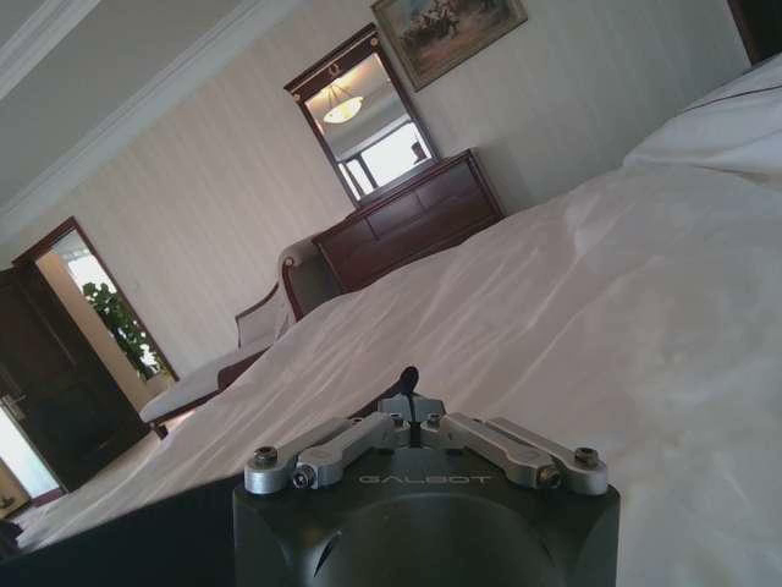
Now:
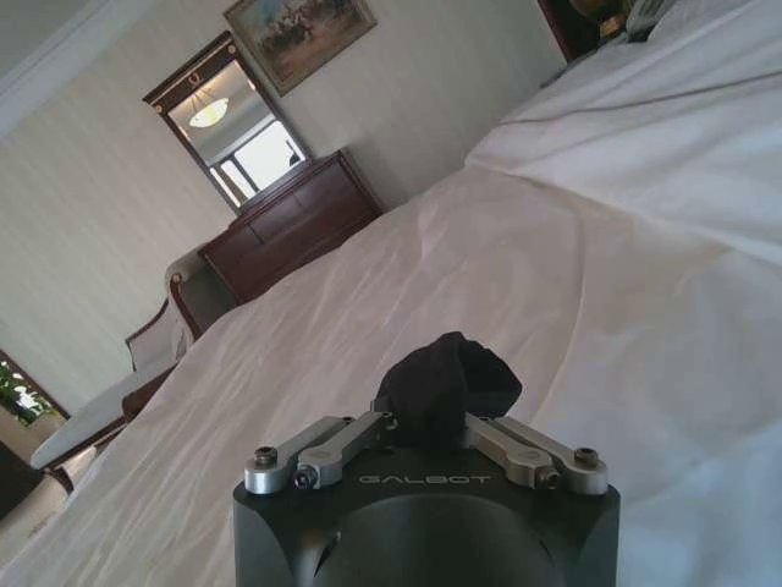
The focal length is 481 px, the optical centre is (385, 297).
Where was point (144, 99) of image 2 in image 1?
[285, 87]
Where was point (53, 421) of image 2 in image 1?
[166, 381]
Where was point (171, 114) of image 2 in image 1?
[308, 103]
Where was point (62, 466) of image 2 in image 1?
[165, 424]
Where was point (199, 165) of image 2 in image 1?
[328, 159]
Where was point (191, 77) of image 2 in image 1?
[331, 68]
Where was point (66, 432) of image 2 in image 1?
[172, 393]
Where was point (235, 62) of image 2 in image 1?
[375, 55]
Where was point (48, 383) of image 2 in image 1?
[166, 345]
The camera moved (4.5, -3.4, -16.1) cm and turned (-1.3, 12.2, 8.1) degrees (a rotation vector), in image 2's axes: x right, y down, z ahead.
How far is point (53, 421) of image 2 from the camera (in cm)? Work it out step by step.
In image 1: (166, 381)
Lens distortion: small
With the camera's turn undone = (166, 381) rotated by (1.3, -12.2, -8.1) degrees = (45, 422)
Parallax in x = 45 - 53 = -8 px, too small to triangulate
Depth ~ 494.5 cm
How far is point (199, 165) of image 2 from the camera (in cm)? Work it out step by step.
In image 1: (328, 159)
Lens distortion: small
With the camera's turn undone = (328, 159) rotated by (1.3, -12.2, -8.1) degrees = (198, 157)
Parallax in y = 157 - 165 = -8 px, too small to triangulate
Depth ~ 329.8 cm
